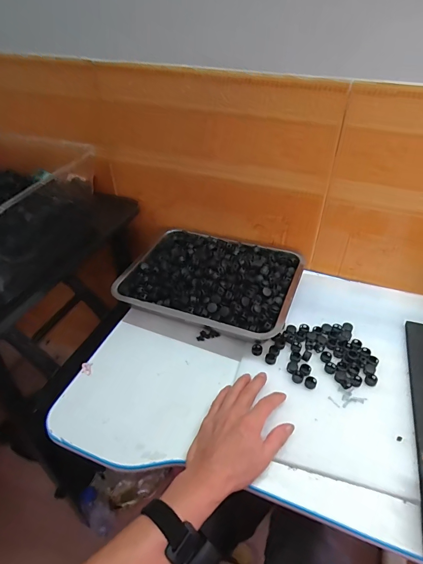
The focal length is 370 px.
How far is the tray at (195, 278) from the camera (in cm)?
68.2
